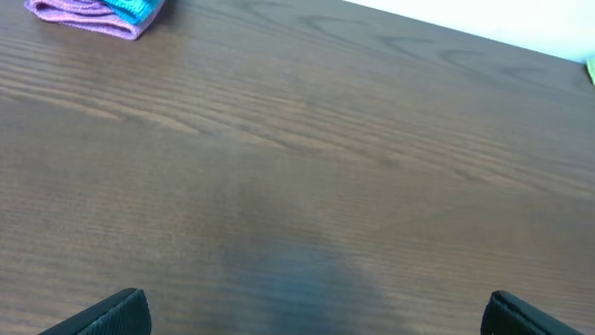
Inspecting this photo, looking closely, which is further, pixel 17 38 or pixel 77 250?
pixel 17 38

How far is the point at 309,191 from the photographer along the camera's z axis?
29.1 centimetres

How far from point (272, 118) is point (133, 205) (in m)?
0.15

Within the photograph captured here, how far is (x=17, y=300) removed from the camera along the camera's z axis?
19.5cm

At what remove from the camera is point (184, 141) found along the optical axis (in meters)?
0.30

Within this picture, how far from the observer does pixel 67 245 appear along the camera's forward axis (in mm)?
220

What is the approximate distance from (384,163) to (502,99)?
0.25 meters

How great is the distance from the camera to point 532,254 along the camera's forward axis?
29.5cm

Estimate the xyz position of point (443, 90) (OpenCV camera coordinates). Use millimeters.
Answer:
(182, -97, 450)

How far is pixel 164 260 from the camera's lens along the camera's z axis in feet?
0.74

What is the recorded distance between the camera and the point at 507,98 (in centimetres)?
47.4

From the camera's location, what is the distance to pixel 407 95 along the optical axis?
42.0 cm

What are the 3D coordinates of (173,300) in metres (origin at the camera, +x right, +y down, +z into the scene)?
(-0.072, 0.078, 0.211)

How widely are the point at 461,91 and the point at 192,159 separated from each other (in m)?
0.35

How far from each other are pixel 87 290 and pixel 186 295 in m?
0.05

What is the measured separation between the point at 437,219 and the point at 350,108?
0.15 meters

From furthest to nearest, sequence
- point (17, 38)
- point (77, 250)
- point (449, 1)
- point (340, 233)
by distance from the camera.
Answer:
point (449, 1), point (17, 38), point (340, 233), point (77, 250)

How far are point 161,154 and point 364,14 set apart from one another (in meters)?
0.40

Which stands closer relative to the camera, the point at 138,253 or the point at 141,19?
the point at 138,253

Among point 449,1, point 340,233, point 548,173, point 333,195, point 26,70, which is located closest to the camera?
point 340,233

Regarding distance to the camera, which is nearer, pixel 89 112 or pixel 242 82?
pixel 89 112

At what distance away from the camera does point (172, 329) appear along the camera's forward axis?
7.88 inches

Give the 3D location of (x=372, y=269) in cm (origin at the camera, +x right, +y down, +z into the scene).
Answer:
(5.3, 7.2, 25.4)
